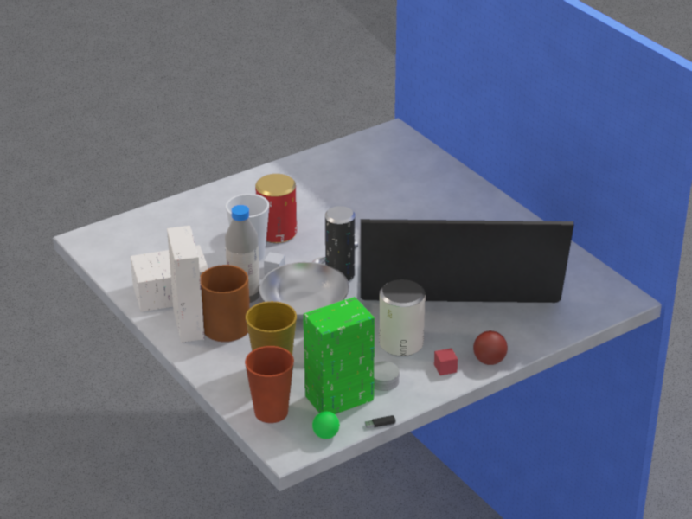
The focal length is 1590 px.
the depth at the cube at (445,362), in m? No need to be exact.
Answer: The cube at (445,362) sits about 2.6 metres away.
Is the gap between the camera and the can at (279,206) smaller than 1.3 metres? Yes or no?
Answer: No.
How far from the camera would you say the box at (339,356) is, in m? No need to be exact.
Answer: Depth: 2.5 metres.
From where the camera stands, is the surface at (379,64) or the laptop at (467,259) closer?
Answer: The nearer one is the laptop at (467,259).
What's the depth of the surface at (244,30) in this frame, in m? No need to be exact.
Answer: Close to 5.4 metres.
How far is the surface at (208,176) from where the picture was taken, in m? No need to be exact.
Answer: Roughly 4.6 metres.
Which is closest to the camera between the surface at (276,242) and the surface at (267,440)?
Answer: The surface at (267,440) is closer to the camera.
Along the viewing direction, how far away is the surface at (447,371), in m? No need to be exact.
Answer: Depth: 2.6 metres.
